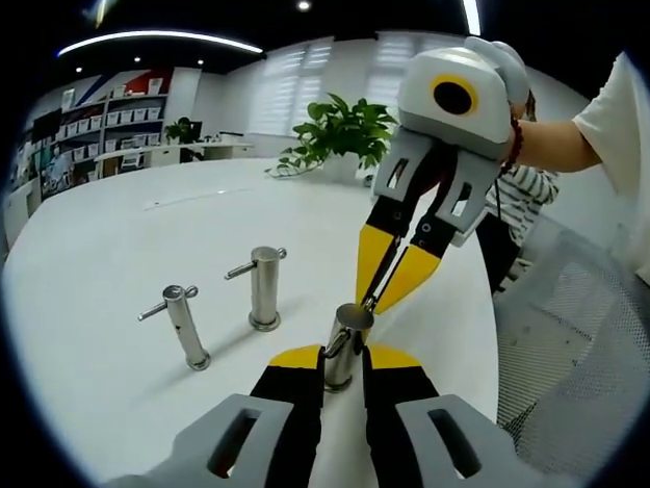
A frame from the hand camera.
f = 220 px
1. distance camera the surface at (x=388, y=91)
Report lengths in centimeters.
210.9 centimeters
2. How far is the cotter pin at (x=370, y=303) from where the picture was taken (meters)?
0.124 meters
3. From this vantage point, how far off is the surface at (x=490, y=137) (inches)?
3.6 inches
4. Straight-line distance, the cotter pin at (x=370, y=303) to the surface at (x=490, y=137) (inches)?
5.0 inches
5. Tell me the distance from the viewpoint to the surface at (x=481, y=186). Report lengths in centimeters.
11.3 centimeters
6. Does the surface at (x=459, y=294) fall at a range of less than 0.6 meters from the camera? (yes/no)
yes
